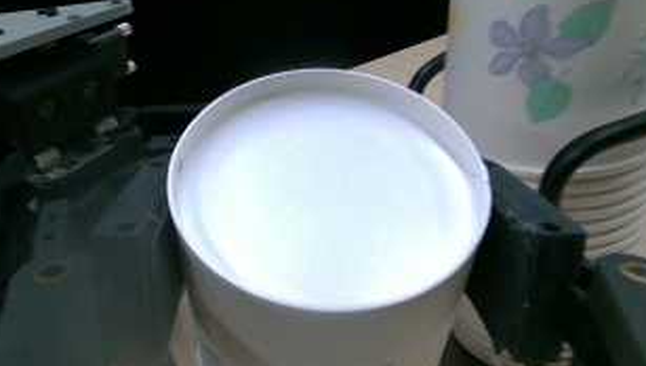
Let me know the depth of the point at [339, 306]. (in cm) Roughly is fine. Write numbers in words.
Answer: seven centimetres
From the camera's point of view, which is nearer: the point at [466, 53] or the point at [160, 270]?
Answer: the point at [160, 270]
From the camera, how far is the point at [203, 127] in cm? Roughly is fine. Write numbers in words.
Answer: eight centimetres
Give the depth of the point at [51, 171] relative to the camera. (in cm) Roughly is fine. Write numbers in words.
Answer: sixteen centimetres
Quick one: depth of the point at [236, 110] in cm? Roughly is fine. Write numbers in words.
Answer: nine centimetres
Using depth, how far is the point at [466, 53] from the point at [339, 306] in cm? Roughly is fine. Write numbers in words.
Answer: eleven centimetres
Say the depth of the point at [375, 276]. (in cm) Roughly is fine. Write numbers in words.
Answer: seven centimetres
